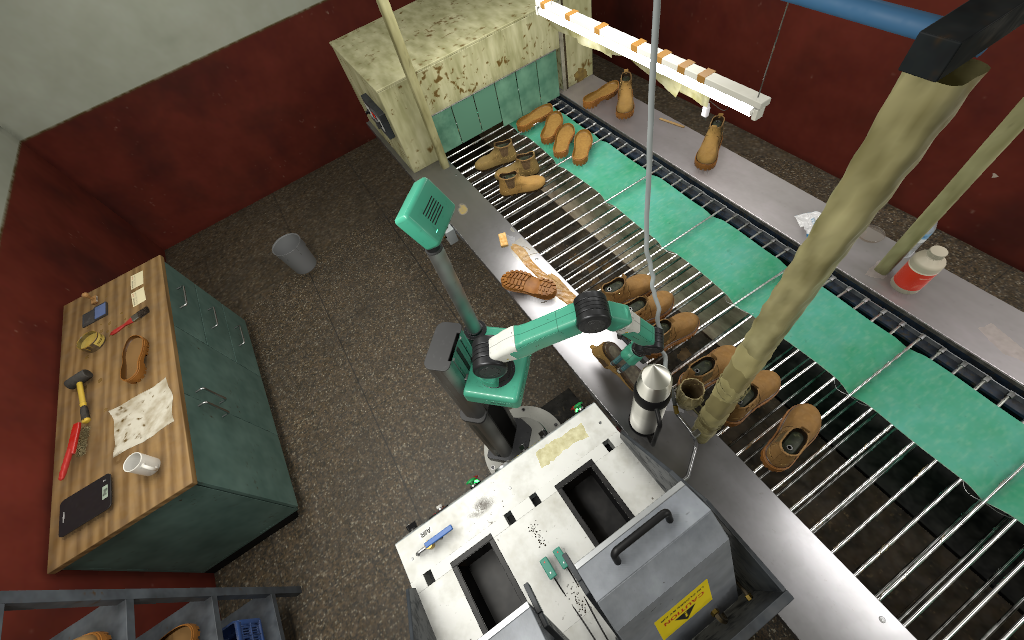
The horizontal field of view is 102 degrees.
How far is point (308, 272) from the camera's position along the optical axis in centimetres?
352.8

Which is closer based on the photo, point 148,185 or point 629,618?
point 629,618

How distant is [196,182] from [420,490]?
3559 mm

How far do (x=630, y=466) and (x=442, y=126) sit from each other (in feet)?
7.338

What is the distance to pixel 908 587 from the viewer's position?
4.908 feet

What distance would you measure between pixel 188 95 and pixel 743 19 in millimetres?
4317

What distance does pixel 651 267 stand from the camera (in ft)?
4.575

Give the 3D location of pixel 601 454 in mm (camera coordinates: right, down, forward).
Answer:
(313, 470, 1458)

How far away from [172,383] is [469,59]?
2.337 meters

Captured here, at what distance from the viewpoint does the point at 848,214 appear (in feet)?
1.968

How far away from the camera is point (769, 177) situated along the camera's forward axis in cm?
216.3

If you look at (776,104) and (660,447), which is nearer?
(660,447)

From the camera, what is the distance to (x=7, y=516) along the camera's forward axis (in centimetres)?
164.0

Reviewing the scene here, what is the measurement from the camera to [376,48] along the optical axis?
8.332ft

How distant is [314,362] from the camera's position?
9.905ft

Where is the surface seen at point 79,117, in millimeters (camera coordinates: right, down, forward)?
(-3254, -1524, 3138)

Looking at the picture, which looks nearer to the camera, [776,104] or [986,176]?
[986,176]

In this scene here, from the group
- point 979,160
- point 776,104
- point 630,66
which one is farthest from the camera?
point 630,66

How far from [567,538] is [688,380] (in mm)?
665

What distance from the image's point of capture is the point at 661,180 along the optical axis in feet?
7.645

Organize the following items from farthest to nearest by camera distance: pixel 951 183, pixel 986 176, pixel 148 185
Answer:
pixel 148 185 → pixel 986 176 → pixel 951 183

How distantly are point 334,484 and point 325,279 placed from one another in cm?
168.9

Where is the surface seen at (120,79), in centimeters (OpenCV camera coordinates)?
(-292.9, -179.9, 311.9)
